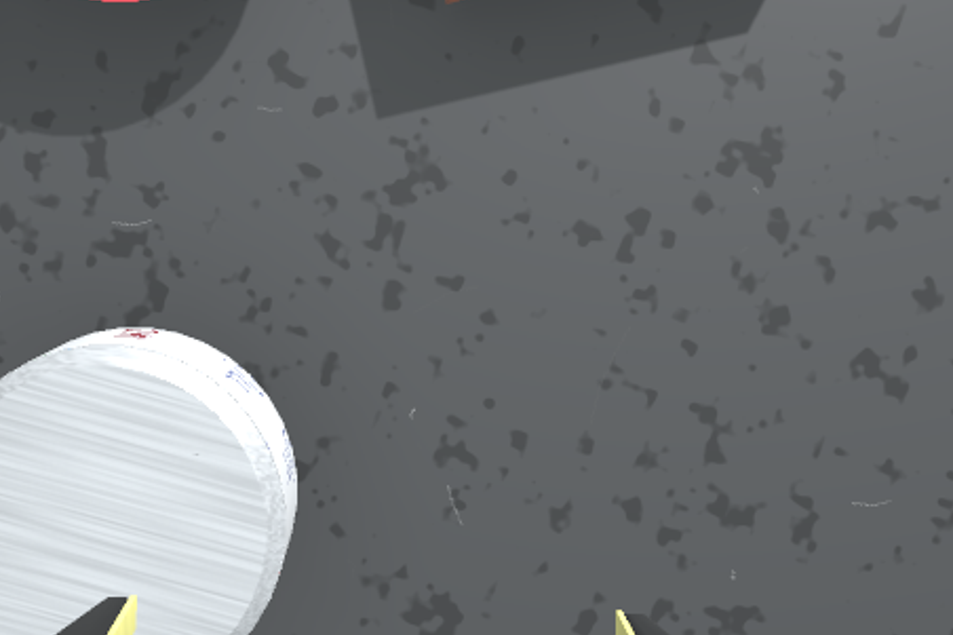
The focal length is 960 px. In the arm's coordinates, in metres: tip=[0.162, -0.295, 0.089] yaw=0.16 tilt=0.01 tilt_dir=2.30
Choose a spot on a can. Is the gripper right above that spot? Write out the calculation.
Can: pixel (117, 505)
Where the gripper would land: (383, 443)
Gap right in the image ≈ -0.062 m
Gap up in the image ≈ -0.006 m
Image right, in the arm's axes = (cos(yaw), sin(yaw)) = (cos(0.16), sin(0.16)) = (0.987, 0.159)
Image up, in the arm's axes = (-sin(yaw), cos(yaw)) = (-0.159, 0.987)
Move = gap right · image right + gap up · image up = -0.062 · (0.987, 0.159) + (-0.006) · (-0.159, 0.987) = (-0.060, -0.016) m
New position = tip + move = (0.162, -0.295) + (-0.060, -0.016) = (0.102, -0.311) m
Length of the move = √((-0.060)² + (-0.016)²) = 0.062 m
Lined up (within 0.02 m)? 0.062 ≥ 0.02, so no
